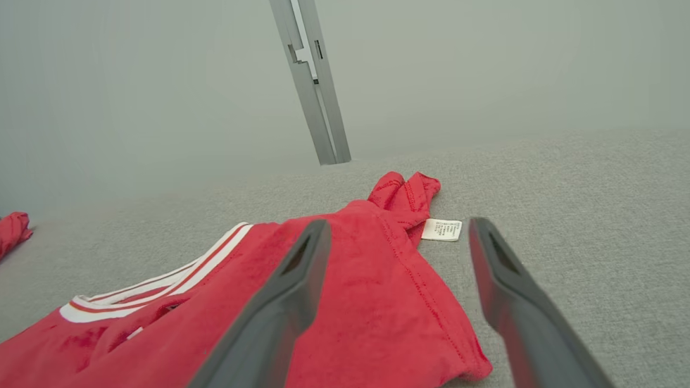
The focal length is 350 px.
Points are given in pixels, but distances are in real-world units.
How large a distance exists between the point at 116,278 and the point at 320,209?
20.0cm

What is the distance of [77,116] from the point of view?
33.87 inches

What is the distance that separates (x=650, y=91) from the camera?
24.43 inches

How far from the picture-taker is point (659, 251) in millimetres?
219

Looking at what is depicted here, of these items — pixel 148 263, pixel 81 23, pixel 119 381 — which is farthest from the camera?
pixel 81 23

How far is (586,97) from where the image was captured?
64.9 cm

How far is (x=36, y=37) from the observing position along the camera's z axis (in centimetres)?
78.1

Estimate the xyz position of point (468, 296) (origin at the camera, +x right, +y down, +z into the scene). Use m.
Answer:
(0.084, 0.070, 0.228)

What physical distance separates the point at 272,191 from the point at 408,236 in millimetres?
214

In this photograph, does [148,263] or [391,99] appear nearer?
[148,263]

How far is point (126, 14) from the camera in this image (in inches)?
28.65

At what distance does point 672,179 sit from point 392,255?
0.277m

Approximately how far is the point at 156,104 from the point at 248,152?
0.217 meters

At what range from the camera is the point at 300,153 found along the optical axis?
817 millimetres

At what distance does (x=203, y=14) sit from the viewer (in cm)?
70.3

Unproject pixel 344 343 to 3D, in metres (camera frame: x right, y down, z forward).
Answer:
(0.000, 0.087, 0.201)

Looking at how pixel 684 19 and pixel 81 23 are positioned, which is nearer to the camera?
pixel 684 19

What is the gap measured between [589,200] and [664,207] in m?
0.056

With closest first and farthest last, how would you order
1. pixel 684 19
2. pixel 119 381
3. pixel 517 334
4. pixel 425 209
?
pixel 517 334, pixel 119 381, pixel 425 209, pixel 684 19

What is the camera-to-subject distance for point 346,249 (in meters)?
0.250

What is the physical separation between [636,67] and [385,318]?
0.741m

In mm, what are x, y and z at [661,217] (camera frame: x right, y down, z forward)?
(253, 19, 247)

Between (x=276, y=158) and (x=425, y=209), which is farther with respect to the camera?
(x=276, y=158)
